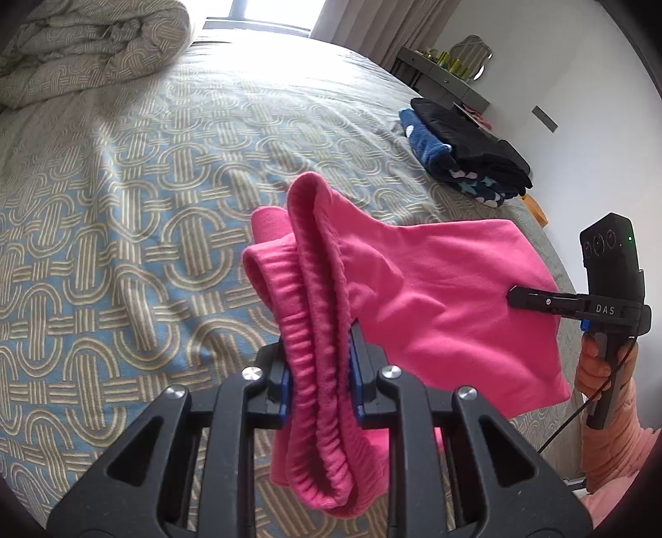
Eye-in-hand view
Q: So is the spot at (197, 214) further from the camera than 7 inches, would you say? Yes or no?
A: Yes.
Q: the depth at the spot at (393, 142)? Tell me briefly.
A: Roughly 16.5 inches from the viewpoint.
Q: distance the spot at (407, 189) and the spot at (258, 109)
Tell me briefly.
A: About 10.6 inches, straight-line.
